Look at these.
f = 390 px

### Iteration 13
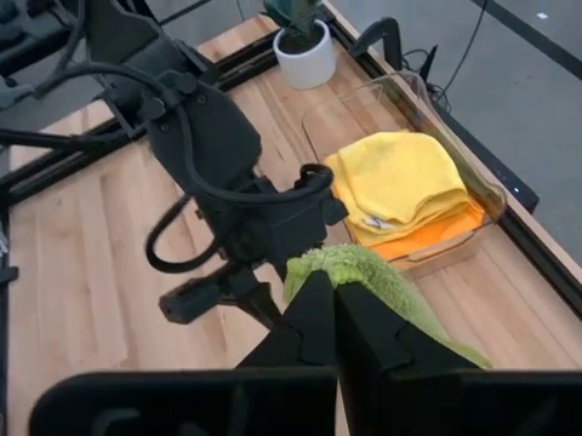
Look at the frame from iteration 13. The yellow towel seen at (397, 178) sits 52.5 centimetres from the camera.

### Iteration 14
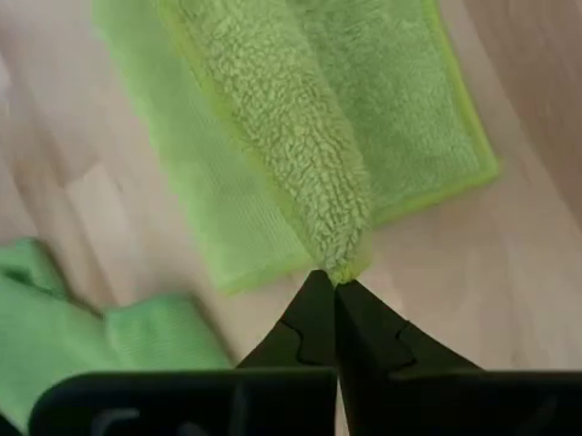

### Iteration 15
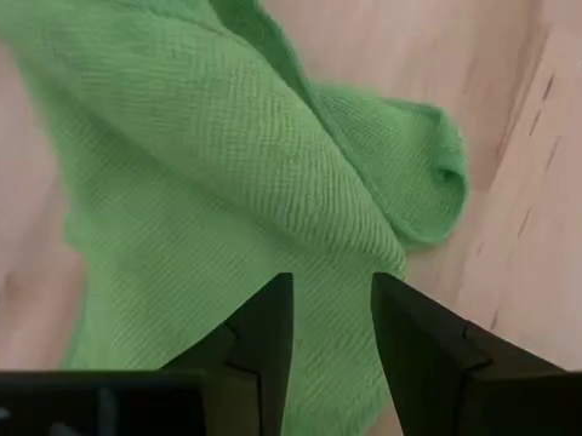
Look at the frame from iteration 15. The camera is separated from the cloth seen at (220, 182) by 14.4 centimetres.
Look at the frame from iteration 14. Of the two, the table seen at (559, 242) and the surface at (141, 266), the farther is the surface at (141, 266).
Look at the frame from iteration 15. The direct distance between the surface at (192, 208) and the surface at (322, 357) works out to 7.8 centimetres.
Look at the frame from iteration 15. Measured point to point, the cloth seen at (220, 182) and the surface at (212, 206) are 1.9 centimetres apart.
